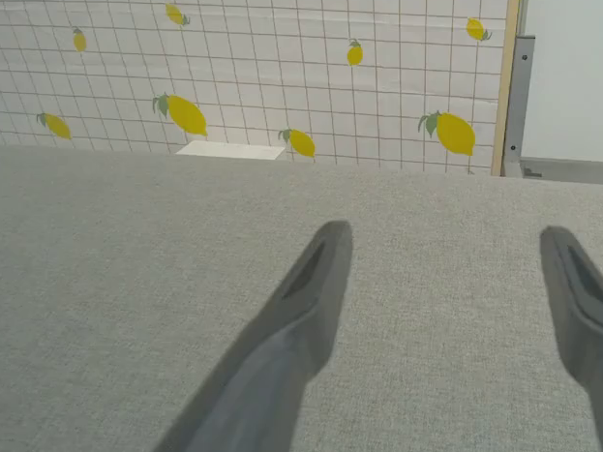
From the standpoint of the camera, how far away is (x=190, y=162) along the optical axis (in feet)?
1.689

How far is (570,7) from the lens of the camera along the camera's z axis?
824 mm

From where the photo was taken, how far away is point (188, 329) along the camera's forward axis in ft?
1.019

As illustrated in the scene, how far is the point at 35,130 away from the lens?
1.241 metres

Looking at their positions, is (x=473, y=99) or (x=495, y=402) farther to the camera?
(x=473, y=99)

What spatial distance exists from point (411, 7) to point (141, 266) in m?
0.657

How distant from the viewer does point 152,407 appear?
10.64 inches

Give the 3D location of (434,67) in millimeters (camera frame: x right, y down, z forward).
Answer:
(239, -293, 833)

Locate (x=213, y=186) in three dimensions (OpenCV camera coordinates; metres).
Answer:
(-0.077, -0.037, 0.466)

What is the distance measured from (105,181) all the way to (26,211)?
2.57 inches

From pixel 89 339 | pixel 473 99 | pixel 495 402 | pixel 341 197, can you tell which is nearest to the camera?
pixel 495 402

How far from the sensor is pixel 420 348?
0.880 ft

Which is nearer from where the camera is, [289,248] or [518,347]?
[518,347]

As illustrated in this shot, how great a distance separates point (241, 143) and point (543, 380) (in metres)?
0.908

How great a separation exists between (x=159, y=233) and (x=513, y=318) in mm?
271

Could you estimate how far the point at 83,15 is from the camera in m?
1.029

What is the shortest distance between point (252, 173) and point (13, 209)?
19.5 centimetres

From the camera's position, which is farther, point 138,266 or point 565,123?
point 565,123

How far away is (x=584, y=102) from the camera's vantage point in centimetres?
91.3

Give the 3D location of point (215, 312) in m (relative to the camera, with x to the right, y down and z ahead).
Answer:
(-0.050, 0.053, 0.320)

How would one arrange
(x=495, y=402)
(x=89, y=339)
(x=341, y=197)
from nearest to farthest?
(x=495, y=402) < (x=89, y=339) < (x=341, y=197)

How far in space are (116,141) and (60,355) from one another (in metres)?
0.938

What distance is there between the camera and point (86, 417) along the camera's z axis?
27.3 centimetres
